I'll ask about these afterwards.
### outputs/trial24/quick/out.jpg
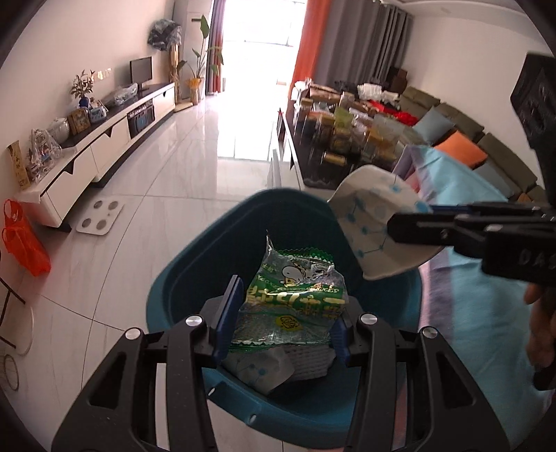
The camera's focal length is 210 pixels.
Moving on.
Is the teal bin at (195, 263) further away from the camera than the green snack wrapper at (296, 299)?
yep
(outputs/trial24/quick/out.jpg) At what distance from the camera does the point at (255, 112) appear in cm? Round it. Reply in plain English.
I'd say 235 cm.
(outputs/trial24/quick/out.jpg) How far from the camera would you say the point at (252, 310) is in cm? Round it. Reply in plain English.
Around 10 cm.
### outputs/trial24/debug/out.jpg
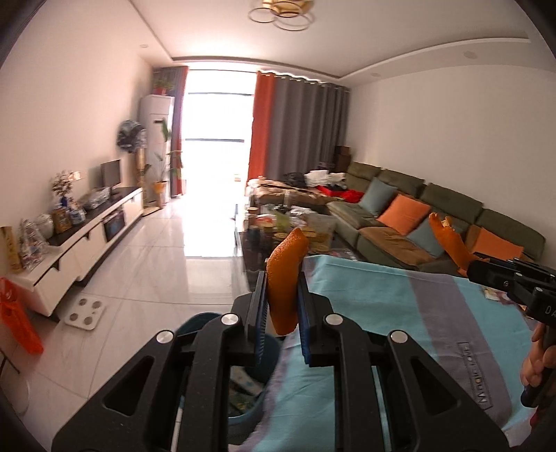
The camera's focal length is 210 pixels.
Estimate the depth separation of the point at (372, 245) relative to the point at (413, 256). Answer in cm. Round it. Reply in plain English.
That's about 34 cm.
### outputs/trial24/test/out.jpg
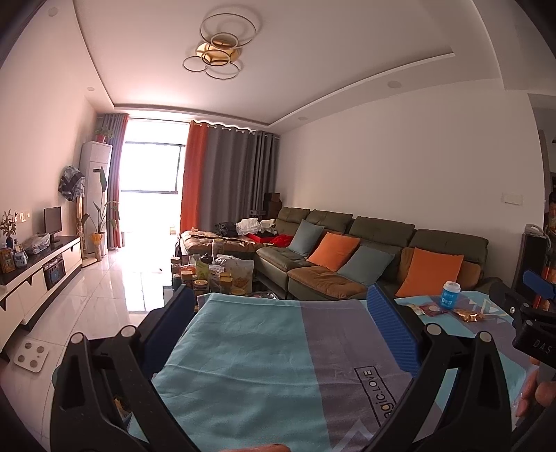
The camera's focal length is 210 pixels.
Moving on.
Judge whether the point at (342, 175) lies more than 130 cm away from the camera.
yep
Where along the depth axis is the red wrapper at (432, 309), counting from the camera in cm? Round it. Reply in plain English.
About 45 cm.
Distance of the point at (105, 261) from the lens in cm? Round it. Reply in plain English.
That's 223 cm.
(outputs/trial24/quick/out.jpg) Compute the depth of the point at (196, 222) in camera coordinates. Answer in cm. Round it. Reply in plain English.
102 cm, roughly.
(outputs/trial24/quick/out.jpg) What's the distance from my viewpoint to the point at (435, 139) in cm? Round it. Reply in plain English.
Estimated at 154 cm.
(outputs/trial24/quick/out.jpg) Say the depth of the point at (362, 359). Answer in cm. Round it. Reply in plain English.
6 cm or so.
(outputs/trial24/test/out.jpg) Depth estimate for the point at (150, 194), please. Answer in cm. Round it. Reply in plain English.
Estimated at 323 cm.
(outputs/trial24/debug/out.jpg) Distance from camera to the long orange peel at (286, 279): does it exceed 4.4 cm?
yep
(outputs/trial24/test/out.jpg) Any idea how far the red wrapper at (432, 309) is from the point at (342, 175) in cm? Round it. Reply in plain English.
Roughly 236 cm in a straight line.
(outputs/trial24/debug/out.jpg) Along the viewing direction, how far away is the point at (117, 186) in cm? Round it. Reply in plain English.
The camera is 207 cm from the point at (117, 186).
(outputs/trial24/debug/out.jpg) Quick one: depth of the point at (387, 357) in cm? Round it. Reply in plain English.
6 cm or so.
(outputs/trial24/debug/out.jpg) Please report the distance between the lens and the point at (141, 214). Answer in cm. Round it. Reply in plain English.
I'd estimate 232 cm.
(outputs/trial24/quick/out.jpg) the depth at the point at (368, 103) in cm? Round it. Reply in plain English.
Looks like 213 cm.
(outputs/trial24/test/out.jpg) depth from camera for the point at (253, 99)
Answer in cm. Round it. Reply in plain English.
Somewhere near 266 cm.
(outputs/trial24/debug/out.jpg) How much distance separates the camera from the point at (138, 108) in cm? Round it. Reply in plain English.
The camera is 230 cm from the point at (138, 108).
